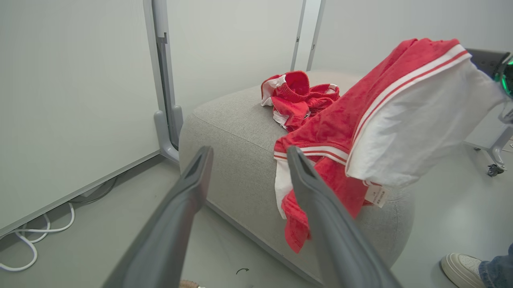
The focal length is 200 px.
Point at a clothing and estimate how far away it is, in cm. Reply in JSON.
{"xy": [374, 140], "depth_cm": 19.2}
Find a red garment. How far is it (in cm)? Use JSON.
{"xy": [325, 137], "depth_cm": 27.9}
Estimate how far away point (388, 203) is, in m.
0.305
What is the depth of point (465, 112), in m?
0.170
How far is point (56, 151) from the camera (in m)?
0.504
